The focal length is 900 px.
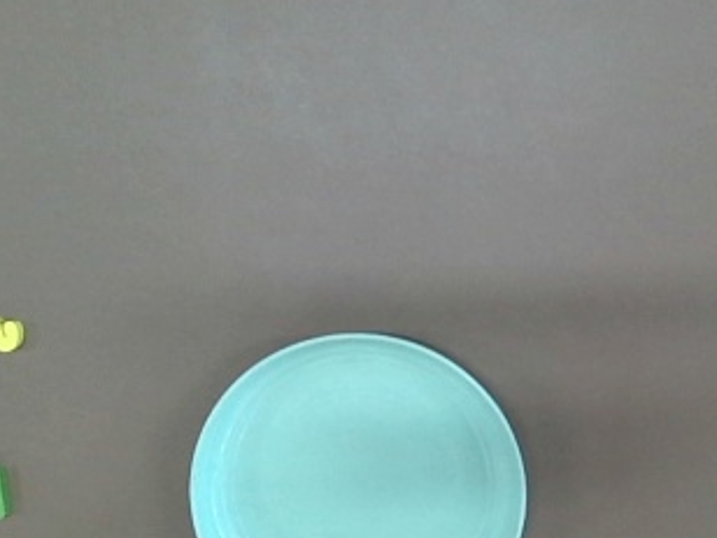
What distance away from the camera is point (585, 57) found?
514 millimetres

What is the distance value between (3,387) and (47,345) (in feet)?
0.127

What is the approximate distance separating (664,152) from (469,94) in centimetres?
11.9

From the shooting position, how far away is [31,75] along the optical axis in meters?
0.546

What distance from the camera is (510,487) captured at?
0.522 meters

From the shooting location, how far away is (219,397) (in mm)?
555

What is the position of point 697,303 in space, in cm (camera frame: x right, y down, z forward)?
(20.2, 2.1, 52.1)

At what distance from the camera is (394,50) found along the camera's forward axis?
0.524 m

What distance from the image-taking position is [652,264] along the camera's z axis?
521mm

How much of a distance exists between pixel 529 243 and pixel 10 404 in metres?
0.330

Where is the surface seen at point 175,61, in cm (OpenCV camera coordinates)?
(-10.4, -11.9, 53.7)

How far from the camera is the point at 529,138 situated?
522mm

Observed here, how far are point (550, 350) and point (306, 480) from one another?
169 millimetres

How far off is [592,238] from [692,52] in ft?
0.396

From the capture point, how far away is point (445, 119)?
0.525m

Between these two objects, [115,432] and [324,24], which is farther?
[115,432]

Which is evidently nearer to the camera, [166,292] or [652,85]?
[652,85]

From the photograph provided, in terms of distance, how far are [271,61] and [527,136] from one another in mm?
154

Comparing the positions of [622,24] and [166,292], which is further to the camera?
[166,292]

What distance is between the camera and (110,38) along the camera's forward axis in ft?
1.770

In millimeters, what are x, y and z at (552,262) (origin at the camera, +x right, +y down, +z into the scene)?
(115, -4, 527)
